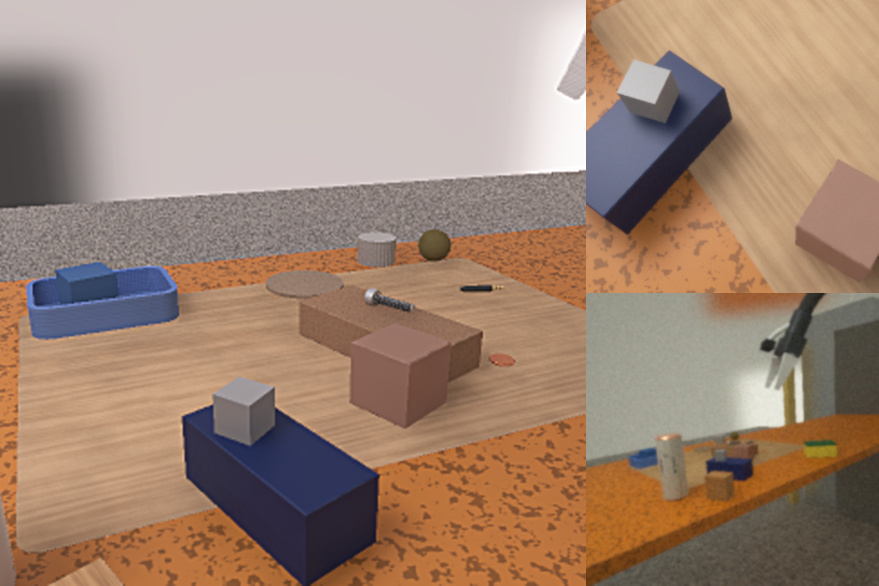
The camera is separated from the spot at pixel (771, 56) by 37.4 centimeters.
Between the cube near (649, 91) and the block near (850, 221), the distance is 13.9 centimeters.
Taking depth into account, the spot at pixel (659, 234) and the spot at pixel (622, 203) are 4.1 centimeters apart.
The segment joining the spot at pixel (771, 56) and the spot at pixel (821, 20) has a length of 5.2 centimeters.
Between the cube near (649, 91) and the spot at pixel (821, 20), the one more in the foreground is the cube near (649, 91).
